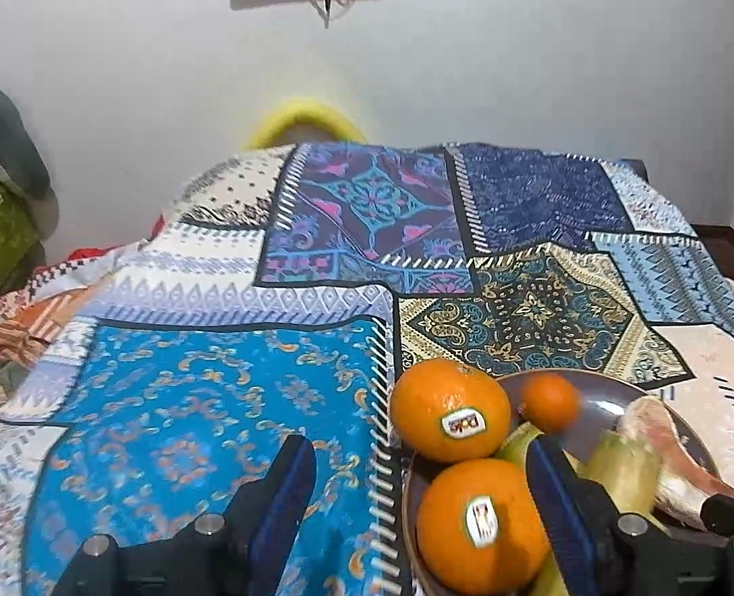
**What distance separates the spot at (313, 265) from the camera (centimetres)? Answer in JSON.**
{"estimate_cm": 35.6}

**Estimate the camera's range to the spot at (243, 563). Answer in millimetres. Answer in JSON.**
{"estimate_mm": 65}

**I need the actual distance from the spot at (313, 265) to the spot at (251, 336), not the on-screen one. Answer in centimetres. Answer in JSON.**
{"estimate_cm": 8.5}

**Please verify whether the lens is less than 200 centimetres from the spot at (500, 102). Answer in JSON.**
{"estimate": true}

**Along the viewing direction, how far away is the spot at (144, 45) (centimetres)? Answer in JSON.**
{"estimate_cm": 88.3}

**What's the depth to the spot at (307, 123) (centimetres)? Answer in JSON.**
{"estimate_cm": 110.0}

